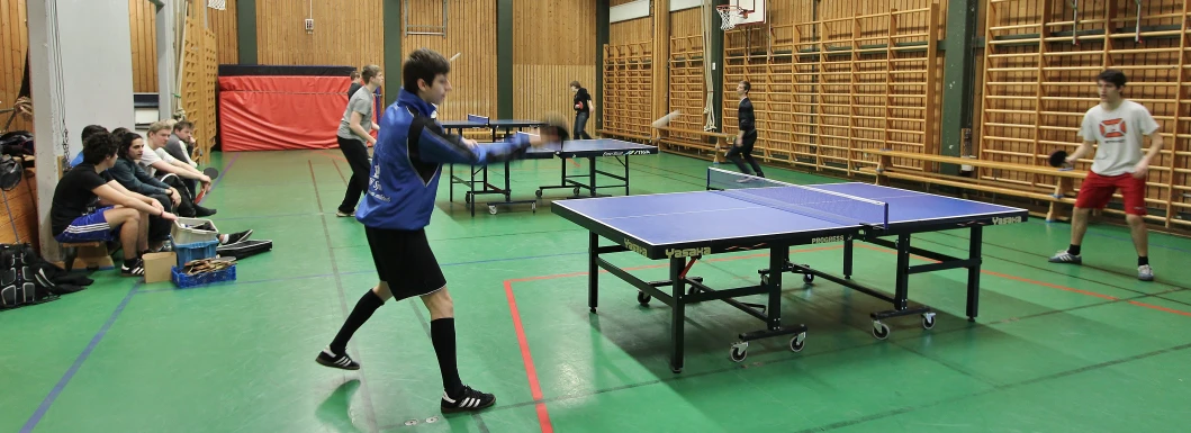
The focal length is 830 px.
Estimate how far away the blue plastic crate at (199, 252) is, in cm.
644.5
